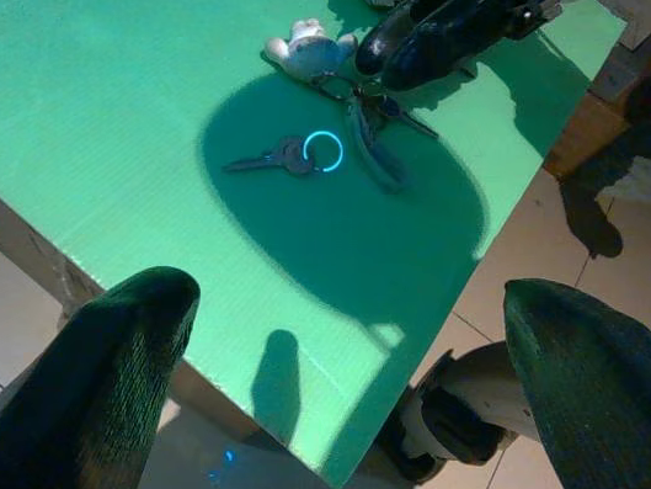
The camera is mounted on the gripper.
Camera distance of the spot at pixel (555, 317)?
A. 0.249 metres
B. 0.087 metres
C. 0.147 metres
D. 0.422 metres
B
If I'm looking through this camera, how far away is the spot at pixel (164, 379)?
A. 0.088 metres
B. 0.050 metres
A
Estimate the camera's range to the spot at pixel (337, 314).
A. 0.538 metres
B. 0.248 metres
B
What distance is the spot at pixel (202, 371) from the camera at?
A. 0.217 metres
B. 0.342 metres
A
Quick one: depth of the spot at pixel (576, 318)?
A. 0.149 metres
B. 0.082 metres
B
Could you work out the distance between the spot at pixel (272, 36) and the spot at pixel (555, 317)?
A. 0.510 metres
B. 0.270 metres
C. 0.962 metres
B
